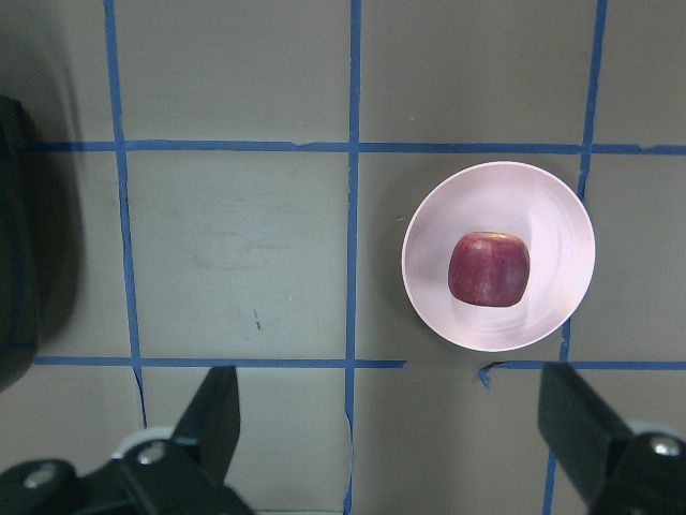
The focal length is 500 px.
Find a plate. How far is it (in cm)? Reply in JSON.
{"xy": [540, 209], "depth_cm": 50.9}
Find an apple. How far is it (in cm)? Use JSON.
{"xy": [489, 268], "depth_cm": 45.8}
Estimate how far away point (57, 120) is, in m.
0.50
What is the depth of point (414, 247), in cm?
50.8
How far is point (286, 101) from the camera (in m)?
0.49
